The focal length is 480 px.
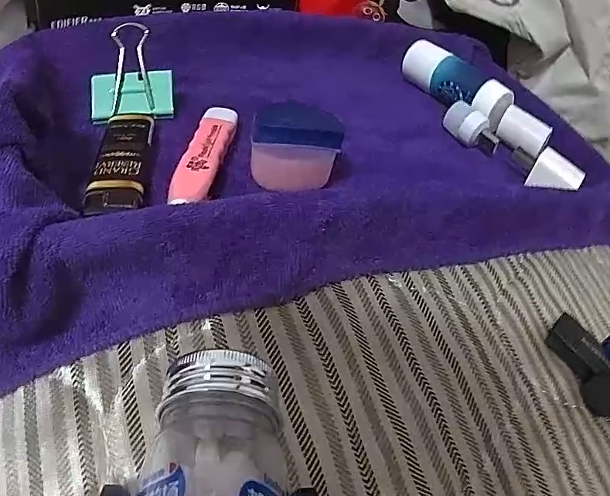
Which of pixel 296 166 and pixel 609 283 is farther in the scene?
pixel 609 283

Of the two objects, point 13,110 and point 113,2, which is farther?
point 113,2

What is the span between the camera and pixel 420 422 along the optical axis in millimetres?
143

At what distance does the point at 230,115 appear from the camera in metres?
0.223

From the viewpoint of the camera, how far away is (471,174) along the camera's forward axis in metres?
0.257

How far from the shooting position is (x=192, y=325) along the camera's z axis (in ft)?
0.497

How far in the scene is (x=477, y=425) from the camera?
147mm

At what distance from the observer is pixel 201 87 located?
0.877 feet

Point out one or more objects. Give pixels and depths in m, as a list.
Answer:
- green binder clip [132,90]: 0.227 m
- black tube [120,168]: 0.183 m
- pink highlighter [203,153]: 0.195 m
- small pink jar [295,151]: 0.188 m
- purple towel [138,260]: 0.133 m

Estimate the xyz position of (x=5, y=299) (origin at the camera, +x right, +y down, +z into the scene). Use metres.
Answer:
(-0.079, 0.010, 0.109)

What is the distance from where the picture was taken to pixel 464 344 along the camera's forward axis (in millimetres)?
171

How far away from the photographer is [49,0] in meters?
0.296

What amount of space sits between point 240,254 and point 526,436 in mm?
118

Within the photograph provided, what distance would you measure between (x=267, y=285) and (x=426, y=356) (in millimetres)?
62

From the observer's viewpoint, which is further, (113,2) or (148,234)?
(113,2)

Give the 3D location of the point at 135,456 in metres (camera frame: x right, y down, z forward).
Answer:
(-0.046, 0.056, 0.115)

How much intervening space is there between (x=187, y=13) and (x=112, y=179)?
0.166 meters

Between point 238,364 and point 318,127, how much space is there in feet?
0.356
